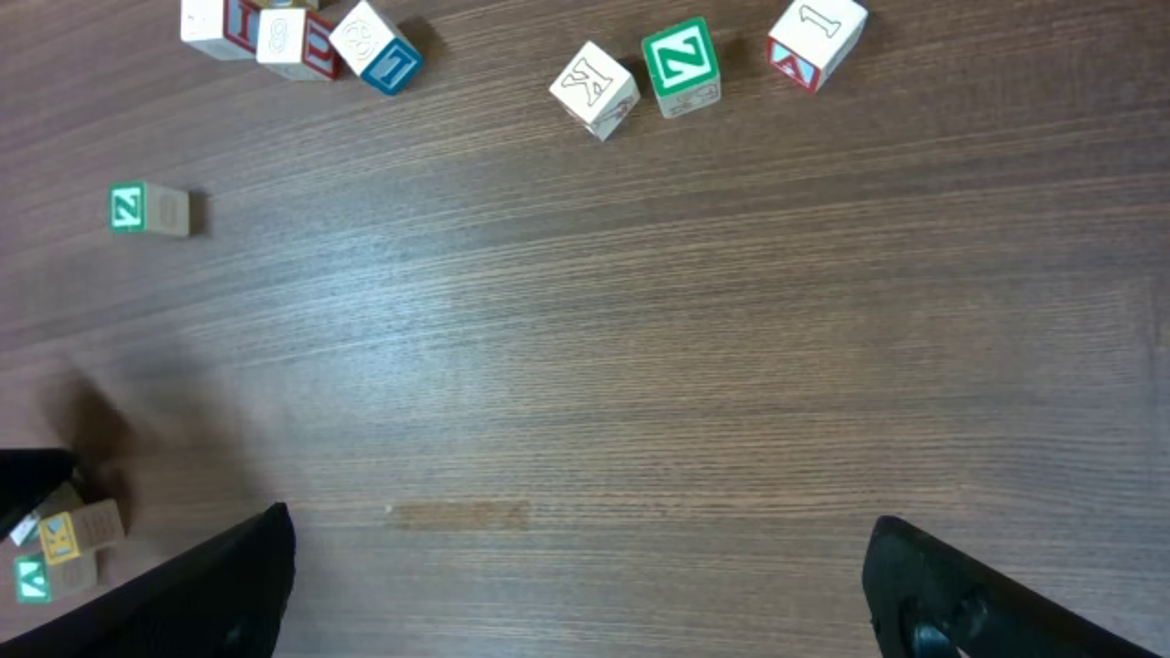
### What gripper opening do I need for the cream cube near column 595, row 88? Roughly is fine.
Approx. 4 cm.

